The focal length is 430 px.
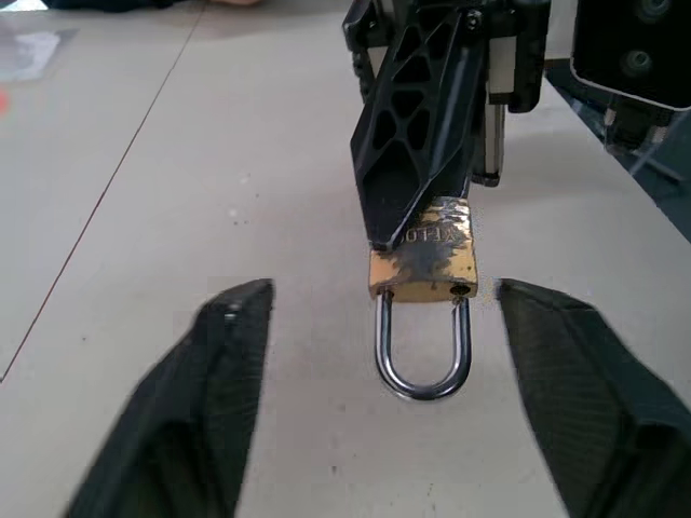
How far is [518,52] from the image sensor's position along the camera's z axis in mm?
118

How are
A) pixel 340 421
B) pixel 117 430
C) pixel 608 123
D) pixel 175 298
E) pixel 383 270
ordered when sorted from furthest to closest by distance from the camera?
1. pixel 175 298
2. pixel 340 421
3. pixel 608 123
4. pixel 383 270
5. pixel 117 430

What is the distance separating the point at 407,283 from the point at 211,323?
0.042 m

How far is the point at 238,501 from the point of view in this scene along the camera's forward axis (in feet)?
0.242

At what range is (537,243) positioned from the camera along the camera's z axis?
25.6 cm

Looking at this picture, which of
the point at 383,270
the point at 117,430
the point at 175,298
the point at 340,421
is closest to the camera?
the point at 117,430

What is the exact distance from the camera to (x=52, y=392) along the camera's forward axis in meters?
0.200

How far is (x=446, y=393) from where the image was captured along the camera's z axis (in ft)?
0.282

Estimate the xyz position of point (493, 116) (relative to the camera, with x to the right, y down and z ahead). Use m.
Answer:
(0.048, -0.047, 0.138)

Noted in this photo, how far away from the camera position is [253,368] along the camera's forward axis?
3.41 inches

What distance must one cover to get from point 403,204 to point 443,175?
1.3 cm

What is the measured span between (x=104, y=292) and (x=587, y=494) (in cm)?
24.9

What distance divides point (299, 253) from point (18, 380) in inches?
6.08

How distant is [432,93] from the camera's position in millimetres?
102

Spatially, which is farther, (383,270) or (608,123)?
(608,123)

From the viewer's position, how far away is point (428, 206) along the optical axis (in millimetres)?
100

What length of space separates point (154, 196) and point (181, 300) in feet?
0.340

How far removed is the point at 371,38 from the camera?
0.129 m

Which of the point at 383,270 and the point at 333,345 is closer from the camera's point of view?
the point at 383,270

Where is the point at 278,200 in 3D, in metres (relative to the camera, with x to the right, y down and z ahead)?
(-0.046, -0.042, 0.293)

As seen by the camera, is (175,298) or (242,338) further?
(175,298)

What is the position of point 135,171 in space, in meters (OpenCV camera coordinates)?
(-0.160, -0.069, 0.324)

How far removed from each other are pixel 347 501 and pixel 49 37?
2.100 ft
